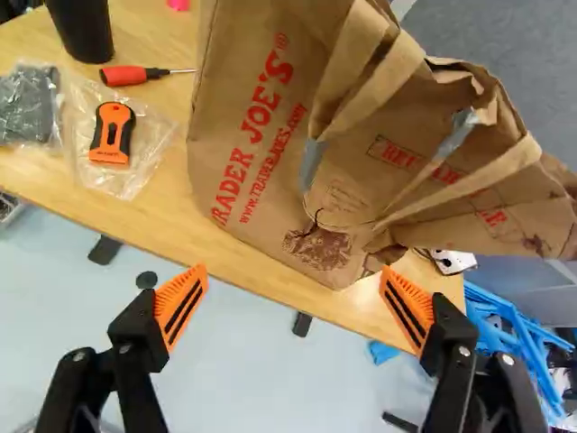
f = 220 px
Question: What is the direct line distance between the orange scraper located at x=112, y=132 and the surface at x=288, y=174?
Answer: 0.276 meters

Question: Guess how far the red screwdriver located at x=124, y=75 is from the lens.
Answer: 0.341 meters

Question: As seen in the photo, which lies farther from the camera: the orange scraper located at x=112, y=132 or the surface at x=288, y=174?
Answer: the orange scraper located at x=112, y=132

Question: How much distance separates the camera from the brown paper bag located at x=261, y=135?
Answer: 0.237 meters

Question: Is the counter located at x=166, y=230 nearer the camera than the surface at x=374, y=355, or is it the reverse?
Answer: the counter located at x=166, y=230

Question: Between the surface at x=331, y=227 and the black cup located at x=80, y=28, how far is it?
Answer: 0.460 meters

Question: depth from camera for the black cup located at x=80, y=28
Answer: 0.292 meters

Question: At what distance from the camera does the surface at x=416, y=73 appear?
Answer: 0.143 meters

